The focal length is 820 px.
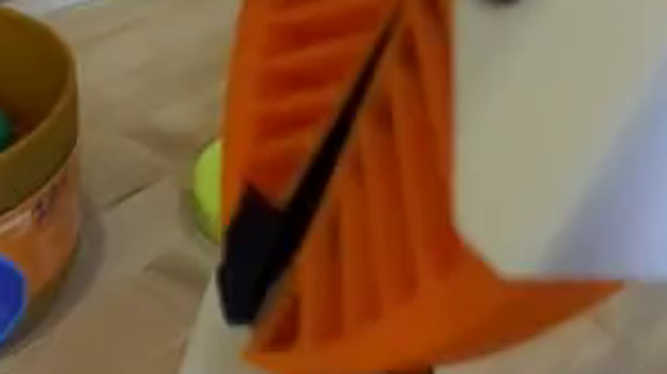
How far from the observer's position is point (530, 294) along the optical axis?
0.103m

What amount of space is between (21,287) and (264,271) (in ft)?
0.719

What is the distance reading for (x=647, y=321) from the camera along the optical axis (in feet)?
1.254

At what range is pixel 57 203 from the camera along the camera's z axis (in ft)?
1.087

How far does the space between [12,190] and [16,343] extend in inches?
3.41

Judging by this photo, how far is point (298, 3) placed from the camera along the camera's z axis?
0.475 ft

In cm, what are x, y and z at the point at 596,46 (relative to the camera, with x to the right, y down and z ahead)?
(2.8, -1.5, 8.4)

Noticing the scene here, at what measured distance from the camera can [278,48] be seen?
0.147m

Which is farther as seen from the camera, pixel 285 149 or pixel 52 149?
pixel 52 149

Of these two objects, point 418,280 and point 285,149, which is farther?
point 285,149

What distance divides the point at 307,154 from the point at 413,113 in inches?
1.15

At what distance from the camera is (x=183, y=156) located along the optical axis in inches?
18.22

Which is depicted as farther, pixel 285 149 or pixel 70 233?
pixel 70 233

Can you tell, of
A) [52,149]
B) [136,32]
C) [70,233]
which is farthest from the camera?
[136,32]

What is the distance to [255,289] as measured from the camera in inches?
5.71

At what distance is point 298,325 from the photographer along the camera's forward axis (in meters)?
0.130

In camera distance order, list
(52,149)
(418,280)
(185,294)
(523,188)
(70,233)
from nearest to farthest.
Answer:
(523,188) < (418,280) < (52,149) < (70,233) < (185,294)

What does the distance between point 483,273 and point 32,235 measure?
0.838ft

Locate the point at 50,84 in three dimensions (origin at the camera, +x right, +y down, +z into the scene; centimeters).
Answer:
(-12.0, -4.4, 36.6)

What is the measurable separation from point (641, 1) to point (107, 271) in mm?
345

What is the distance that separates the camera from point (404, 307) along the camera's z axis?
116mm

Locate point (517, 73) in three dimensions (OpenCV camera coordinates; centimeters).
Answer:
(2.1, -1.3, 9.2)

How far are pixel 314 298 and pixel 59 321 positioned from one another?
0.264 m
